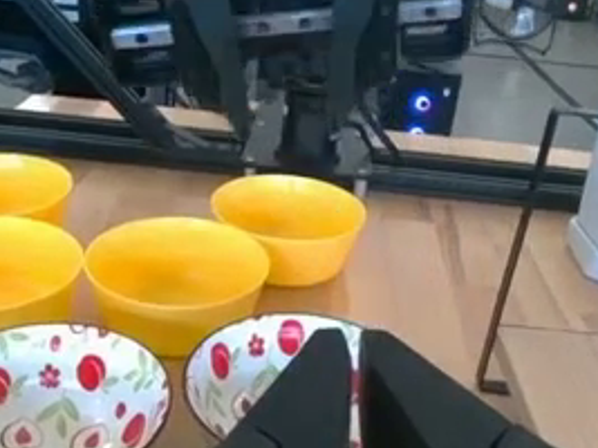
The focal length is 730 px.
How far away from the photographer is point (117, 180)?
2.419ft

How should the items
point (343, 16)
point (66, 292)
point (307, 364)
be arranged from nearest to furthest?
point (307, 364)
point (343, 16)
point (66, 292)

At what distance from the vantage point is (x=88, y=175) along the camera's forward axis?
0.74 meters

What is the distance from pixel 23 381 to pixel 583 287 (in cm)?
44.5

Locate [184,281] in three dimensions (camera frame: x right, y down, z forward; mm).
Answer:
(-87, 43, 558)

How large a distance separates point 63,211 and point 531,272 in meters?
0.40

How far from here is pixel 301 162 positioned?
0.73 m

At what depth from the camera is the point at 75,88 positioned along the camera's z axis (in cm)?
89.1

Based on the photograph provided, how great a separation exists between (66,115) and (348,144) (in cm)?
31.4

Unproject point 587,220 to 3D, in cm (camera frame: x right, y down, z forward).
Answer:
(24.7, -0.3, 63.9)

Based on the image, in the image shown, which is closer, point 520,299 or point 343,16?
point 343,16

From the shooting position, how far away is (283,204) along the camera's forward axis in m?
0.66

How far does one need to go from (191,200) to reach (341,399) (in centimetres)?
63.1

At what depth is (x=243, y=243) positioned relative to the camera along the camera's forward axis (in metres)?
0.55

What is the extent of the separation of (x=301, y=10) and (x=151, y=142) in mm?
439

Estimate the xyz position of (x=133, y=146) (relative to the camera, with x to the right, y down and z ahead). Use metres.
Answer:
(-0.173, -0.080, 0.767)

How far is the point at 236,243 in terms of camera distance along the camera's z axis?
21.64 inches

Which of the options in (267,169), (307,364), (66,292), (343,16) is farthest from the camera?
(267,169)

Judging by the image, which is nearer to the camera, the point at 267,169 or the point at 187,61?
the point at 187,61

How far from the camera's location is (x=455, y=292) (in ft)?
1.94

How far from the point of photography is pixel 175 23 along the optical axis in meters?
0.35

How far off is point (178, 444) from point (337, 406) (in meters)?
0.36

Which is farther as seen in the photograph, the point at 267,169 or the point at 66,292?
the point at 267,169
